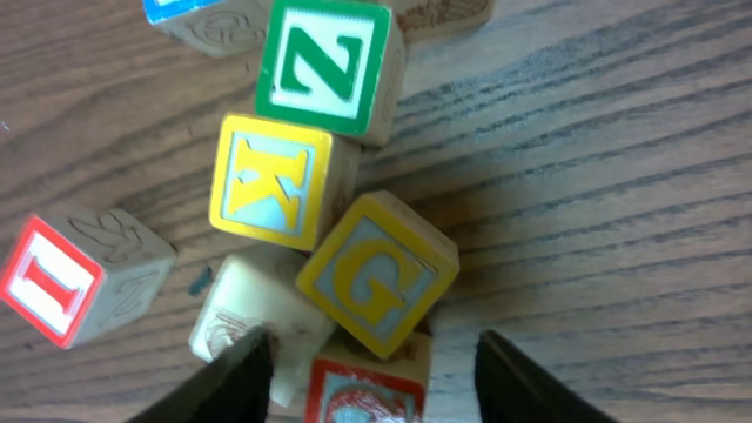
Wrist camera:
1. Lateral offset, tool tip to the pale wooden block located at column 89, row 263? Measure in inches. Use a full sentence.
Centering the tool tip on the pale wooden block located at column 89, row 263 calls for a sideways translation of 3.2 inches to the left.
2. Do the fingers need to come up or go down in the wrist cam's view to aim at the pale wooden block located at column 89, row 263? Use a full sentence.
Going by the hand-eye camera, the hand must shift toward the pale wooden block located at column 89, row 263 up.
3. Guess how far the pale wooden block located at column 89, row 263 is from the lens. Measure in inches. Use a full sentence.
The pale wooden block located at column 89, row 263 lies at roughly 4.3 inches from the camera.
